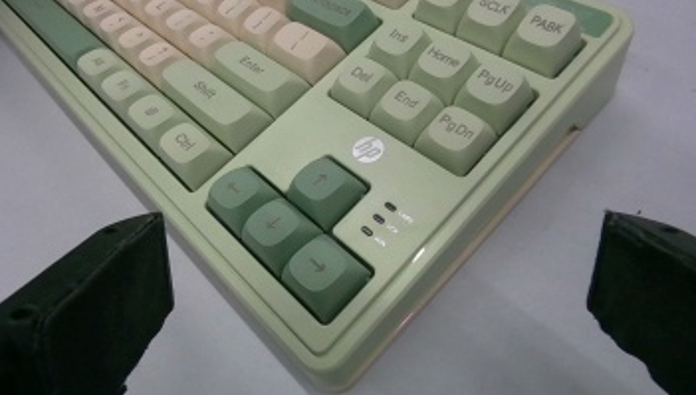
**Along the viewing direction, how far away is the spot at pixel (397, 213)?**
approx. 123 millimeters

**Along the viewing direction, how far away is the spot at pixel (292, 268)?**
approx. 113 millimeters

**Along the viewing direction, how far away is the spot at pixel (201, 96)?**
approx. 154 millimeters

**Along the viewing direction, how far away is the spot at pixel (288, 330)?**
approx. 112 millimeters

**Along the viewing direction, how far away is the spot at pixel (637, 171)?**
approx. 148 millimeters

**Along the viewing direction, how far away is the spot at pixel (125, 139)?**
approx. 155 millimeters

